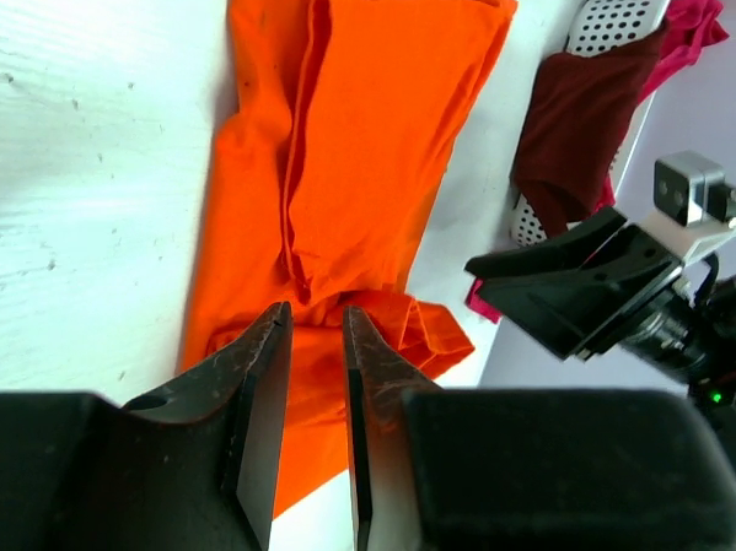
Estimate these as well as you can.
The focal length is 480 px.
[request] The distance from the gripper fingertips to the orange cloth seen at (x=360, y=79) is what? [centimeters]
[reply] 14.5
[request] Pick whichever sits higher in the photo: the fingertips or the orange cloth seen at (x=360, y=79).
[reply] the orange cloth seen at (x=360, y=79)
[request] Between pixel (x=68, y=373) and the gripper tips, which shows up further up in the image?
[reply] the gripper tips
